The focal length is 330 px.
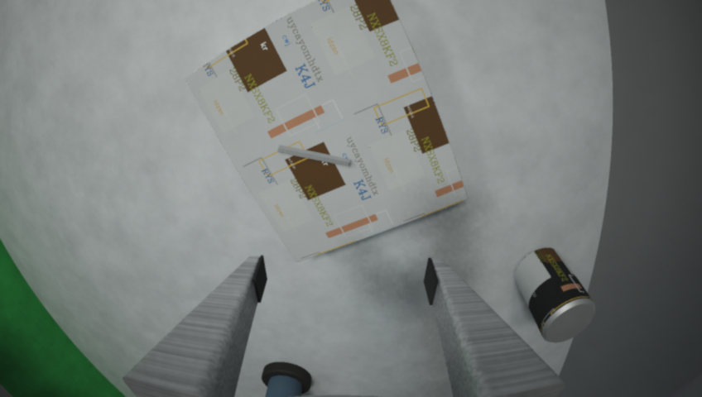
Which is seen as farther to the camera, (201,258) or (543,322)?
(201,258)

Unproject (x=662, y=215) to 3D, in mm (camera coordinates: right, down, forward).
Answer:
(1656, 90, 1187)

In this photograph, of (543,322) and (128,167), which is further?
(128,167)

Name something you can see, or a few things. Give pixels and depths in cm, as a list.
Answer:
- box (335, 108): 26.6 cm
- can (554, 295): 31.2 cm

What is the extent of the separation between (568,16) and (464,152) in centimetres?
19.5

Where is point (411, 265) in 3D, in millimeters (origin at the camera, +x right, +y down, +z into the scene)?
(75, 83, 401)

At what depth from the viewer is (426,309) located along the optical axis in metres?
0.44

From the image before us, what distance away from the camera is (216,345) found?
0.09 meters

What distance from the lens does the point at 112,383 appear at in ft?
2.17

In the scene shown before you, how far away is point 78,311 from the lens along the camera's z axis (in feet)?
1.68

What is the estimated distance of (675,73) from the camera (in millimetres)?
867

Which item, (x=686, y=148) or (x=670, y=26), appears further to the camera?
(x=686, y=148)

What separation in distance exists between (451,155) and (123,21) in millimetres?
381

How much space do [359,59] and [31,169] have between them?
0.55 metres

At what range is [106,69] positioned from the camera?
295 mm

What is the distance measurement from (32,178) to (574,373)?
2.94 metres

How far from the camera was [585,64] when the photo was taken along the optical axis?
0.28 metres

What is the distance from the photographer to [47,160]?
13.82 inches
